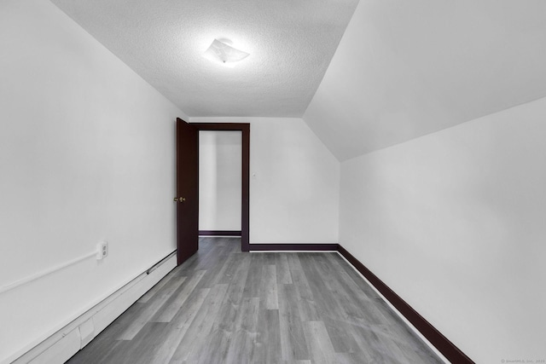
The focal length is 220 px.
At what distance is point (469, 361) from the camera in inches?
48.4

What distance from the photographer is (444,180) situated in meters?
1.44

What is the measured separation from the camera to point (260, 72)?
2.18m

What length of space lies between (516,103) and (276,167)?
287cm

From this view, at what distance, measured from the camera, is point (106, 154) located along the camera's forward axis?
1819 mm

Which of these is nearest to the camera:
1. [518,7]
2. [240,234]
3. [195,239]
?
[518,7]

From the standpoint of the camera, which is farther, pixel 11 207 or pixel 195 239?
pixel 195 239

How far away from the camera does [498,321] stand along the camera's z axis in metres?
1.09

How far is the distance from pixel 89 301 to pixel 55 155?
3.50ft

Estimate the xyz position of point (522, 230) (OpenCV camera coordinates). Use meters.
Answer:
(1.12, 0.22, 1.00)

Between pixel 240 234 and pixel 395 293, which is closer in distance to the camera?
pixel 395 293

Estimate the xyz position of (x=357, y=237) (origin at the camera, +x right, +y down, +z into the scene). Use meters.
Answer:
(1.09, 0.71, 2.88)

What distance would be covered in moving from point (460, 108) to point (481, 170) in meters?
0.36

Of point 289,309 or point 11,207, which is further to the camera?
point 289,309

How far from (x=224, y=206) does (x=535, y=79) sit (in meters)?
4.45

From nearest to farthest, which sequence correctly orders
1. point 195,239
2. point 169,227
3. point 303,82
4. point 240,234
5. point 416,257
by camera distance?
1. point 416,257
2. point 303,82
3. point 169,227
4. point 195,239
5. point 240,234

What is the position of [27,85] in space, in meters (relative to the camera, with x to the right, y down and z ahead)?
(-1.35, -0.53, 1.23)

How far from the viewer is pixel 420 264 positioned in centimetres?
167

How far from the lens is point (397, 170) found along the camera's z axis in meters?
2.00

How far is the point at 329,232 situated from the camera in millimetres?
3686

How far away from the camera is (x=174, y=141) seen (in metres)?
3.07

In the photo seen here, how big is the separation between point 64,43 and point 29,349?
183cm

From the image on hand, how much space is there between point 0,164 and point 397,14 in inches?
85.5
